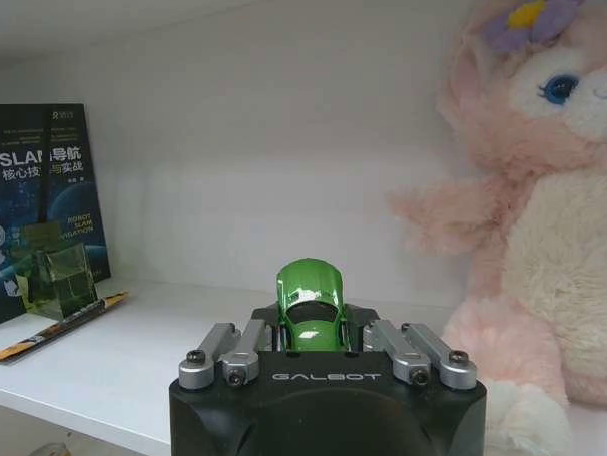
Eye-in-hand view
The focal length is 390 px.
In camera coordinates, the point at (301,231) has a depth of 45.0 cm.
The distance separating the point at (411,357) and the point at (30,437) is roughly 74.3 cm.
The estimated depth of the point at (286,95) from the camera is 41.3 cm.
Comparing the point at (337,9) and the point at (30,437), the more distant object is the point at (30,437).
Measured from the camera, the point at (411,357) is 13.2 cm away.
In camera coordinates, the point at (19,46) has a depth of 46.0 cm.
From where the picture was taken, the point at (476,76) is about 28.8 cm away.
